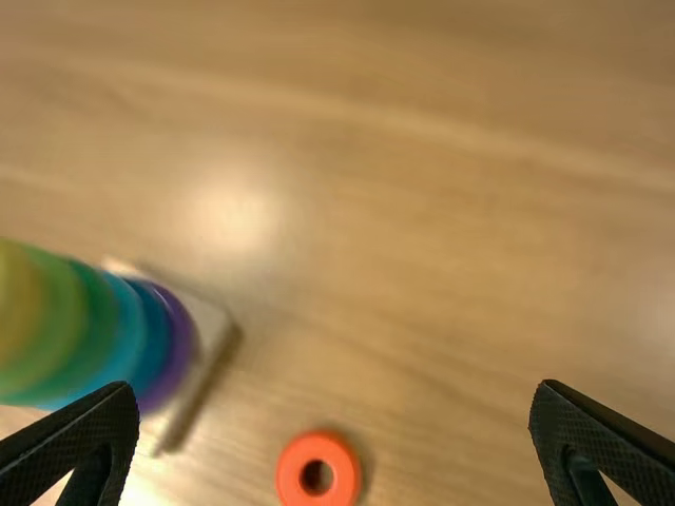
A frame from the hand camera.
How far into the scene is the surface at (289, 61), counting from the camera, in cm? About 32.0 centimetres
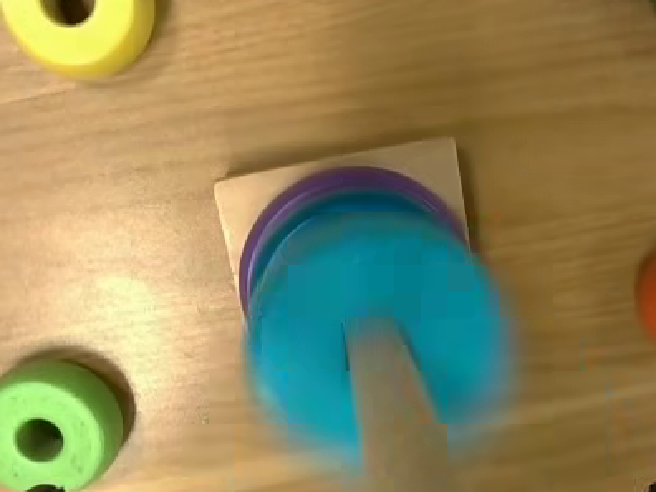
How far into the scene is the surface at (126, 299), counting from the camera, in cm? About 25.0 centimetres
